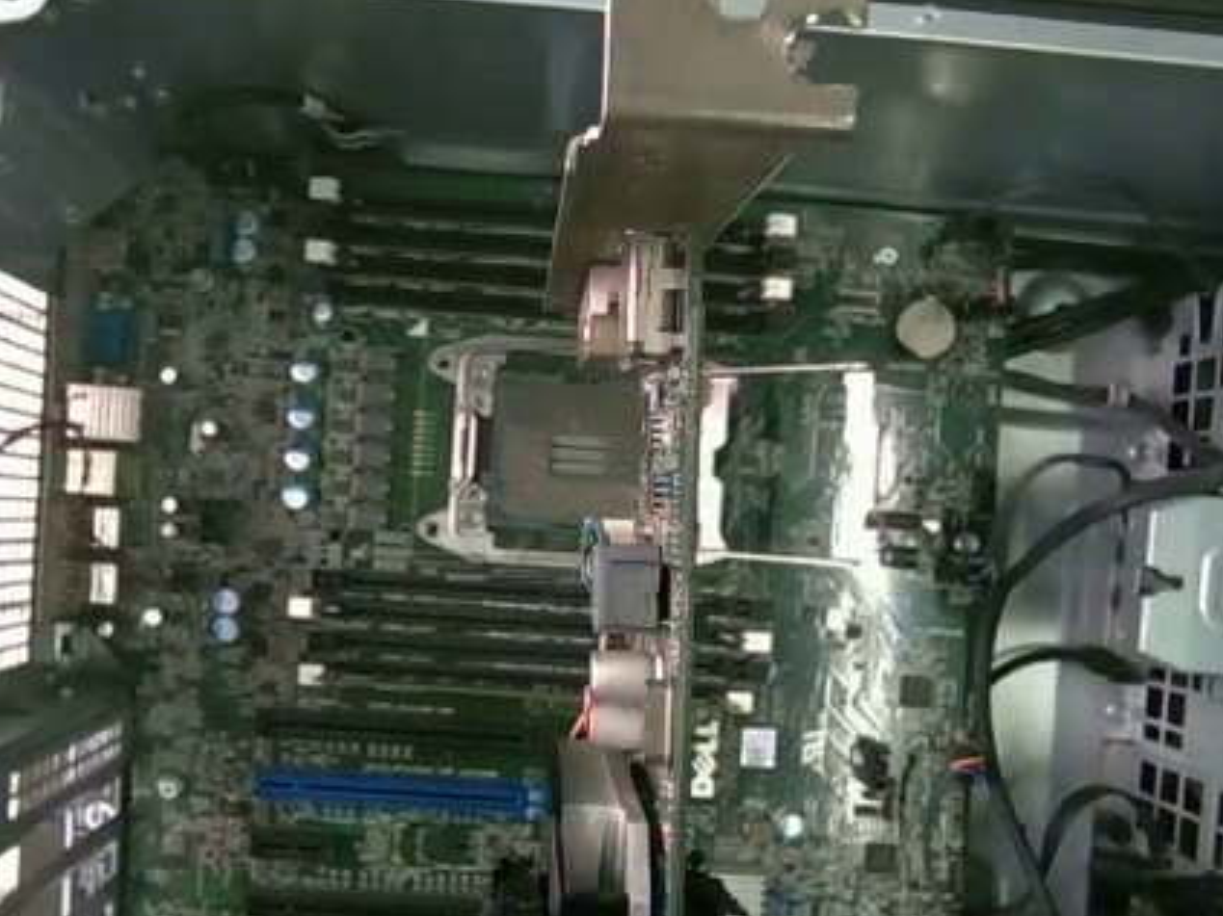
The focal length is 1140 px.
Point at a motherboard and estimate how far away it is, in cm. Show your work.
Position in the image: (351, 452)
Endpoints: (47, 584), (961, 641)
Size in pixels = √((961 − 47)² + (641 − 584)²) = 916 px
True size ≈ 30.0 cm
Distance from the camera = focal length × true size / size in pixels = 1140 × 30.0 / 916 = 37.3 cm
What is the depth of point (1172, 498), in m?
0.315
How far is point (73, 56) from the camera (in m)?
0.271
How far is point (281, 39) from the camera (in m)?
0.270
